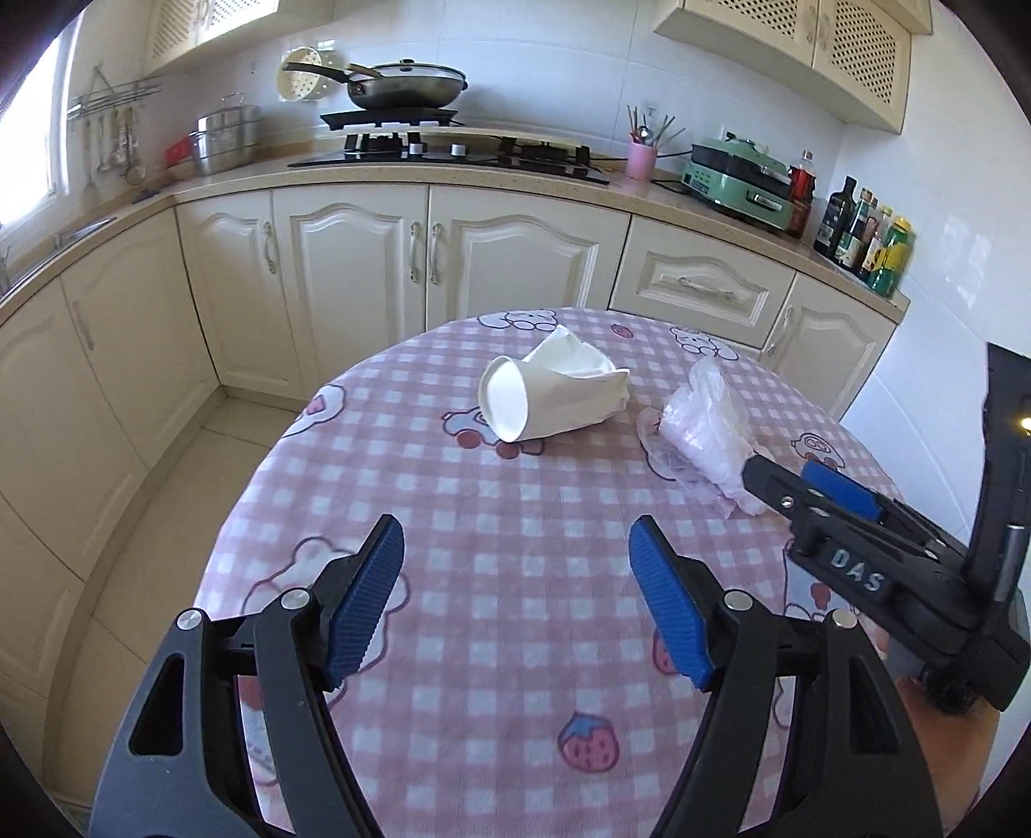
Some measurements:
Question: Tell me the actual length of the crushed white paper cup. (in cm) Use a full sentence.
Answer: The overall length of the crushed white paper cup works out to 9.6 cm.

